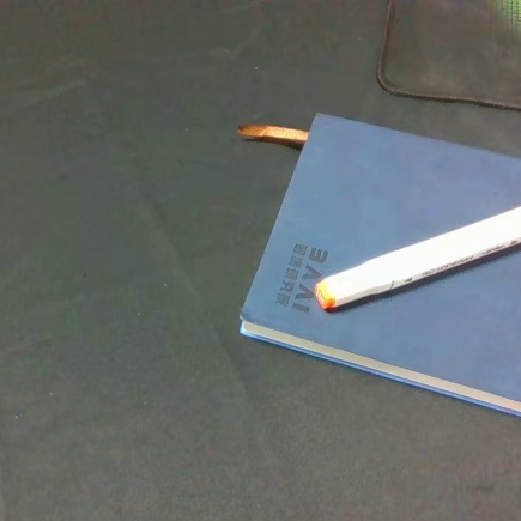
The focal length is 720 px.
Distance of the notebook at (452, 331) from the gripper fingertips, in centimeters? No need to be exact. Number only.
28

